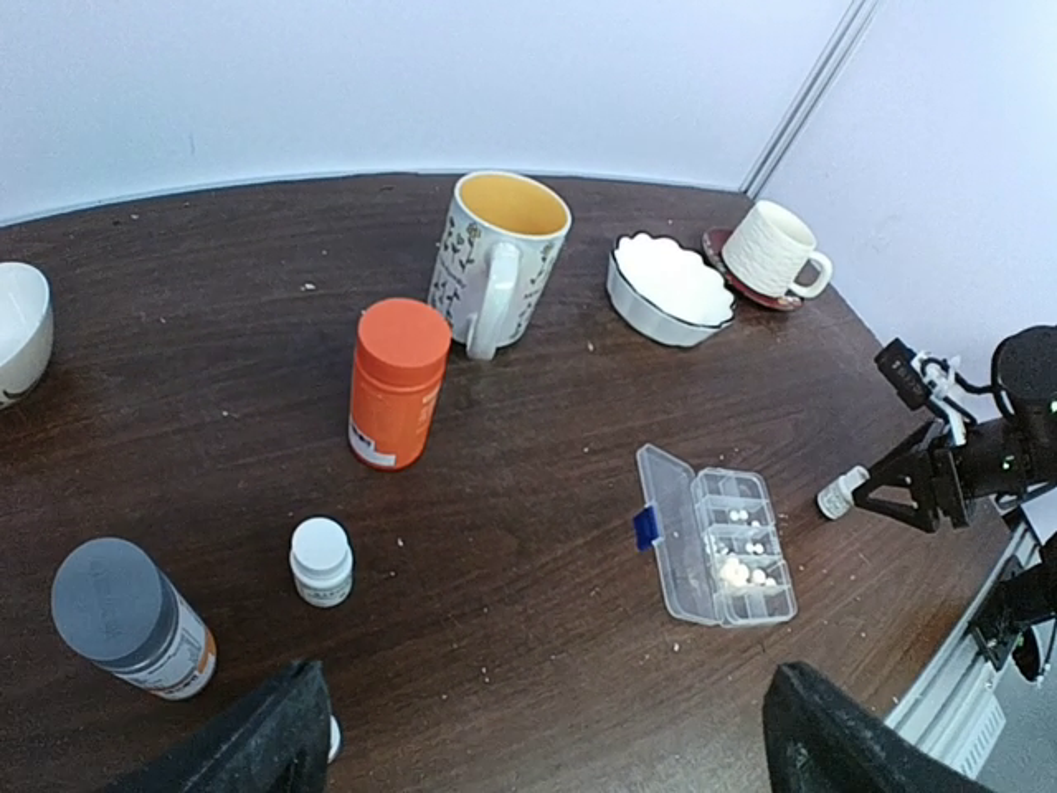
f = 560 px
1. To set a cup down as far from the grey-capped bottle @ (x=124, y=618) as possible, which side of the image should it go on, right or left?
right
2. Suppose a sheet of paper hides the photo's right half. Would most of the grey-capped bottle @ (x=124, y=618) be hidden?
no
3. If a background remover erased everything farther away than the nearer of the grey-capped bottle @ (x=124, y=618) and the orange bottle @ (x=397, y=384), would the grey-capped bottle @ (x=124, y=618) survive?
yes
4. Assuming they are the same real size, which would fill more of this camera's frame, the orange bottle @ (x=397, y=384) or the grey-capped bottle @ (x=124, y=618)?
the grey-capped bottle
